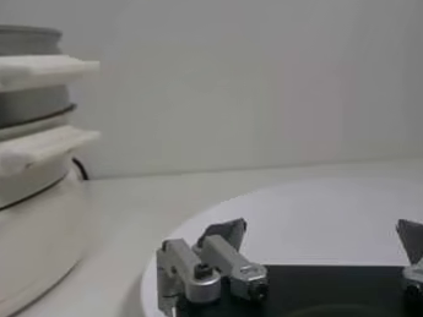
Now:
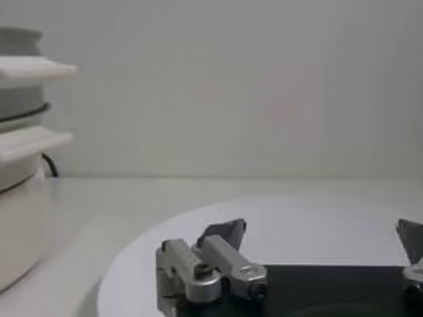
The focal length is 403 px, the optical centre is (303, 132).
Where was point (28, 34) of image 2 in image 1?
[48, 34]
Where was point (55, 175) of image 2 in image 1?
[87, 178]
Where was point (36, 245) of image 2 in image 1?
[74, 245]
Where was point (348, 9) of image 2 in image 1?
out of view
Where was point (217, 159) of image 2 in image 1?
[244, 150]
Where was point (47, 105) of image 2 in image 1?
[73, 105]
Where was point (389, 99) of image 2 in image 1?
[415, 75]
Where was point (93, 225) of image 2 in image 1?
[128, 223]
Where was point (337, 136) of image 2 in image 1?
[364, 117]
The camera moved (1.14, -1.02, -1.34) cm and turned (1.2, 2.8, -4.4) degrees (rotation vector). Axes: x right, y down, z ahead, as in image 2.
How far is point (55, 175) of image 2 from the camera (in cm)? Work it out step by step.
In image 1: (87, 178)
Lens distortion: small
Corrected for the turn = (87, 178) rotated by (-1.2, -2.8, 4.4) degrees = (57, 170)
Shift in y = 170 - 175 = -5 px, too small to triangulate
Depth by eye: about 64.5 cm
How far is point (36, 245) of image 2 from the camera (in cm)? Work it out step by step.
In image 1: (74, 245)
Lens distortion: small
Corrected for the turn = (74, 245) rotated by (-1.2, -2.8, 4.4) degrees = (37, 238)
Shift in y = 238 - 245 = -7 px, too small to triangulate
Depth by eye: about 37.6 cm
